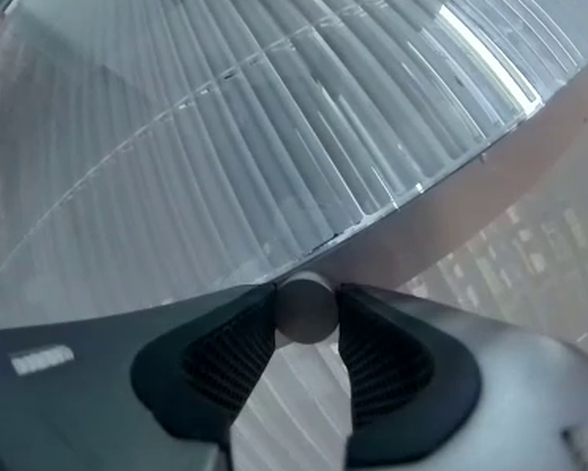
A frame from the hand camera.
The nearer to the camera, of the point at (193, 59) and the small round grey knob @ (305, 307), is the small round grey knob @ (305, 307).
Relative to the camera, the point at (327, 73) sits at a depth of 5.0 inches.
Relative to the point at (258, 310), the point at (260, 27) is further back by 1.6 inches.
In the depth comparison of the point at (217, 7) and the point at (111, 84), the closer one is the point at (217, 7).
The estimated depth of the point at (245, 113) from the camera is 5.5 inches.
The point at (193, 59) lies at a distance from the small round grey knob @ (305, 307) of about 7.7 inches.
